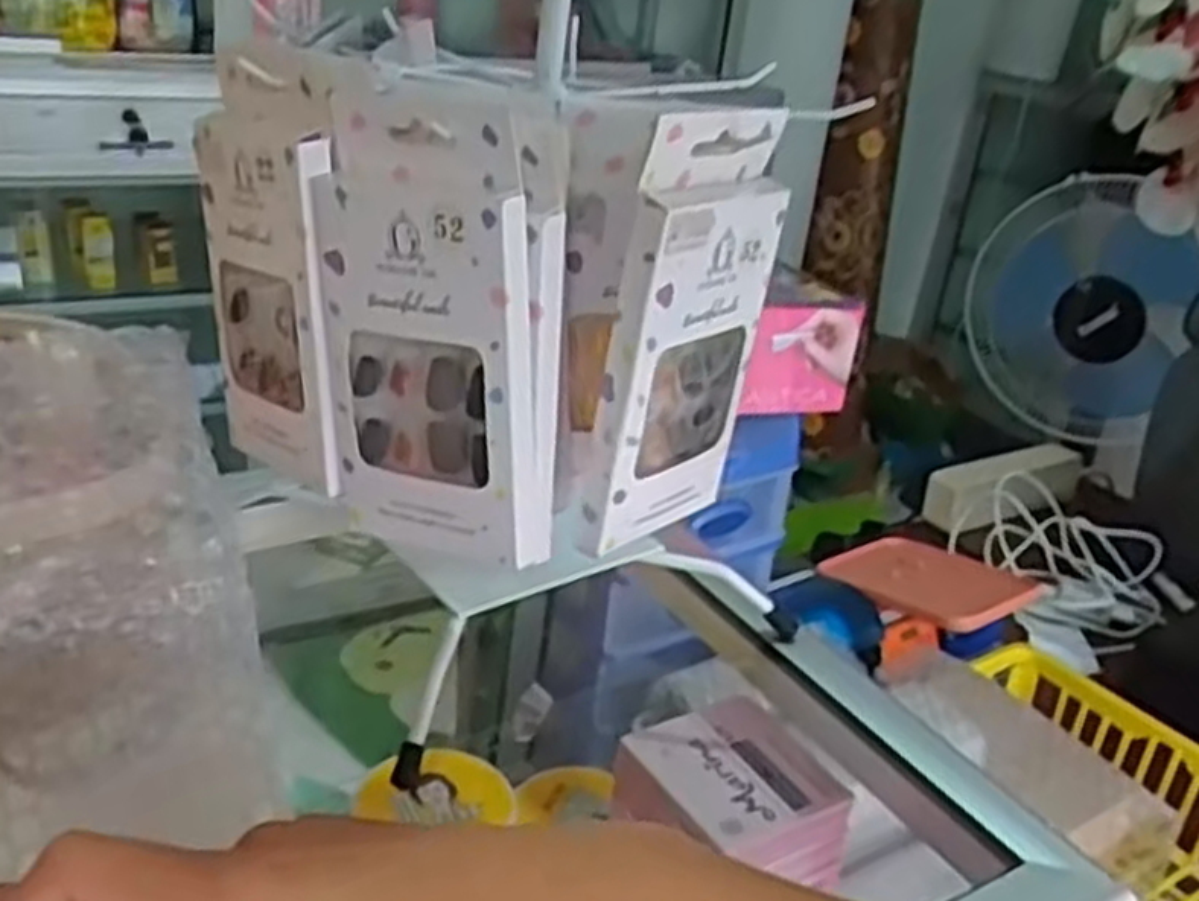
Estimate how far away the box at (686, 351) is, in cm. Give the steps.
Opposite edges: (675, 98), (669, 525)
Actual size ~ 13.8 cm
Size in pixels = sqrt((675 - 669)**2 + (525 - 98)**2) = 427 px
Focal length ~ 1190 px
Depth = focal length * actual size / size in pixels = 1190 * 13.8 / 427 = 38.5 cm
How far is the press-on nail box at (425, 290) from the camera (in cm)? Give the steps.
Opposite edges: (410, 80), (450, 553)
Actual size ~ 14.7 cm
Size in pixels = sqrt((450 - 410)**2 + (553 - 80)**2) = 475 px
Depth = focal length * actual size / size in pixels = 1190 * 14.7 / 475 = 36.8 cm
